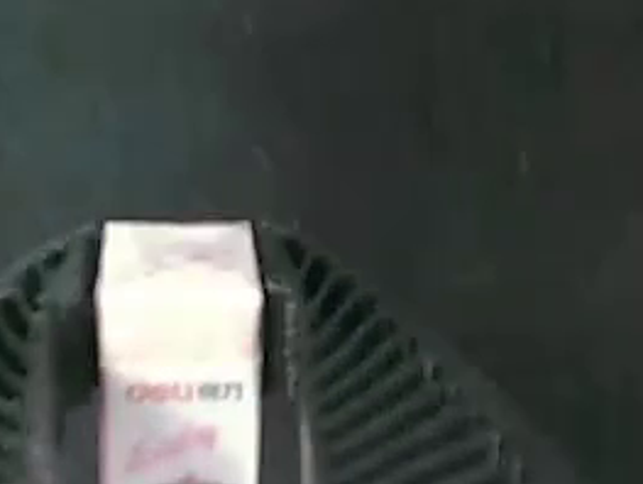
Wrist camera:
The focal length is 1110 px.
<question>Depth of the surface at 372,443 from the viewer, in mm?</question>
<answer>100 mm</answer>
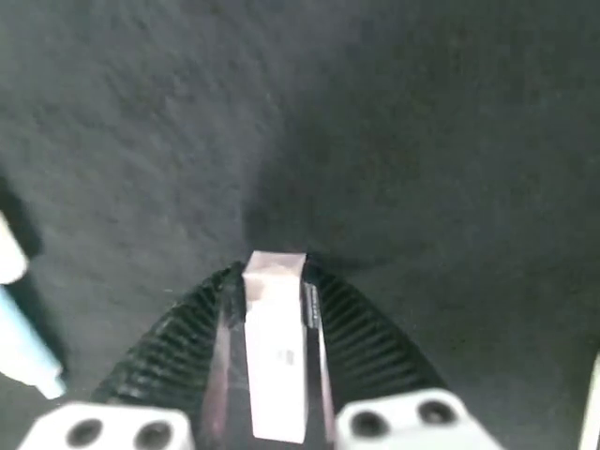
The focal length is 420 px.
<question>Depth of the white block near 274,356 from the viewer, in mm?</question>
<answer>127 mm</answer>
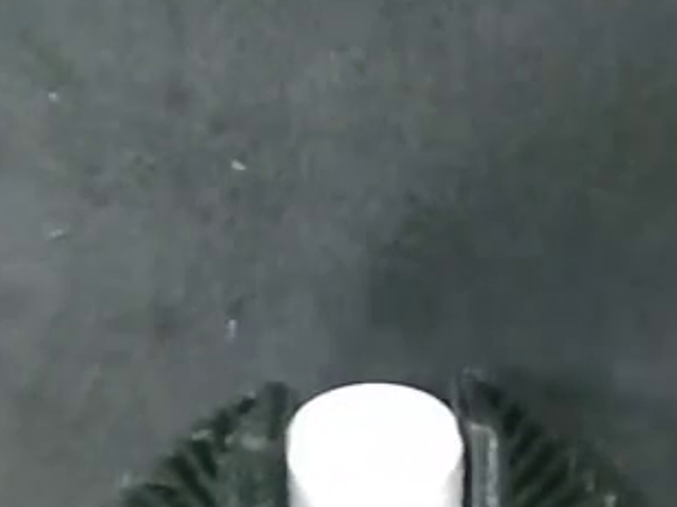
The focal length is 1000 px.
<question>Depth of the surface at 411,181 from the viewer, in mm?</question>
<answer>119 mm</answer>
